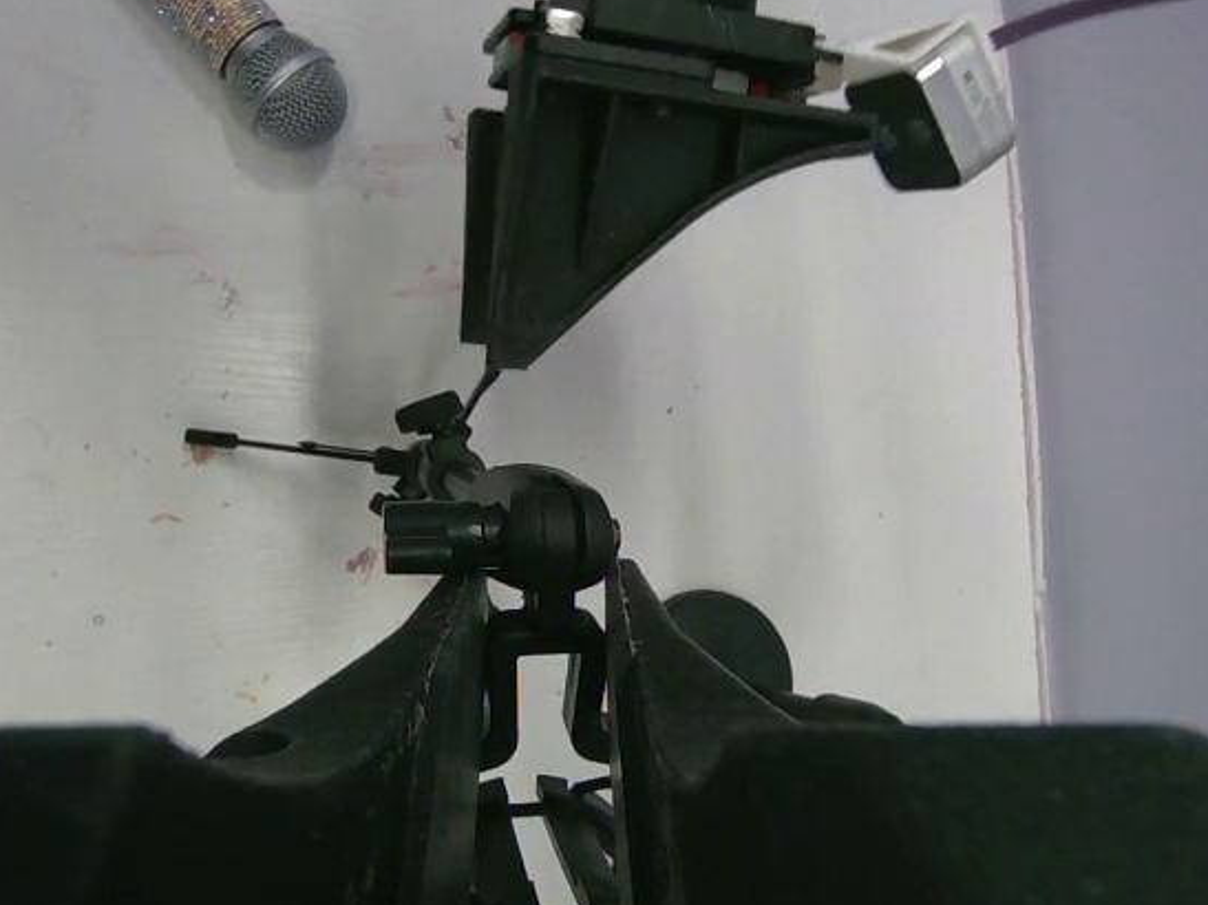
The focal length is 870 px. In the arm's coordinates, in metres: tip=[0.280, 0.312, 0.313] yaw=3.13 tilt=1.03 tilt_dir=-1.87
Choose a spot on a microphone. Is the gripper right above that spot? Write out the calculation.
Microphone: at (285, 84)
Spot straight below the gripper: (549, 578)
Gap right in the image ≈ -0.021 m
Gap up in the image ≈ 0.213 m
Image right, in the arm's axes = (cos(yaw), sin(yaw)) = (cos(3.13), sin(3.13)) = (-1.000, 0.012)
Image up, in the arm's axes = (-sin(yaw), cos(yaw)) = (-0.012, -1.000)
Move = gap right · image right + gap up · image up = -0.021 · (-1.000, 0.012) + 0.213 · (-0.012, -1.000) = (0.018, -0.213) m
New position = tip + move = (0.280, 0.312) + (0.018, -0.213) = (0.298, 0.099) m
Length of the move = √(0.018² + (-0.213)²) = 0.214 m
Lined up (within 0.02 m)? 0.214 ≥ 0.02, so no
